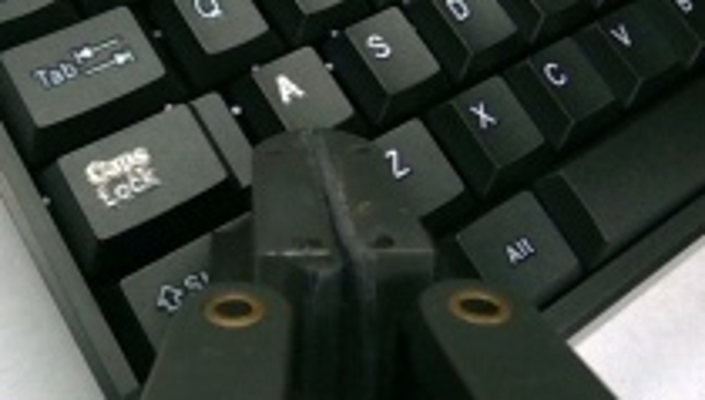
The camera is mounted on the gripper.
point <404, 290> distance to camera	76 millimeters.
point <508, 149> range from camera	126 millimeters.
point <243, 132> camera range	115 millimeters.
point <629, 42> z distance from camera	144 millimeters.
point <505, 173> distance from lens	126 millimeters.
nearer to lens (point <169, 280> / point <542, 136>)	Point <169, 280>.
